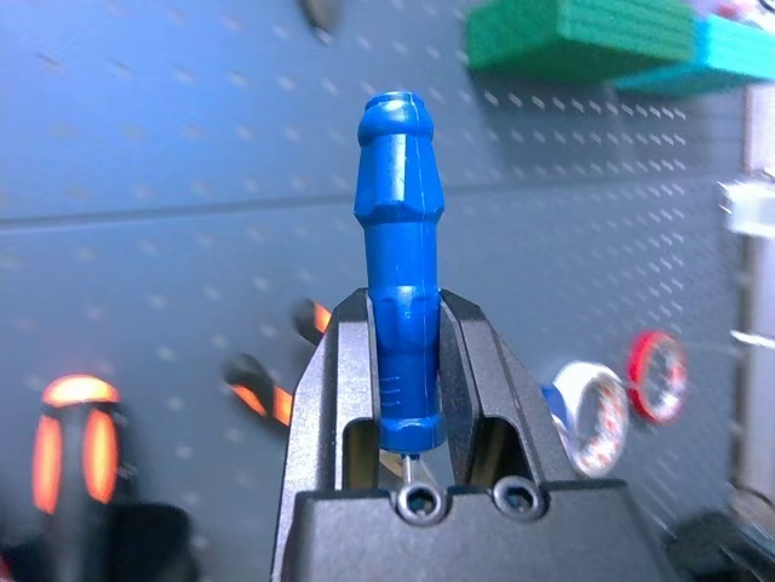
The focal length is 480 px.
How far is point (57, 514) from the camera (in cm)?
17.1
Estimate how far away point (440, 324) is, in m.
0.12
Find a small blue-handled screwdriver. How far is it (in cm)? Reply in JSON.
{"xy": [400, 199], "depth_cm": 11.5}
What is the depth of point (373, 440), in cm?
8.5
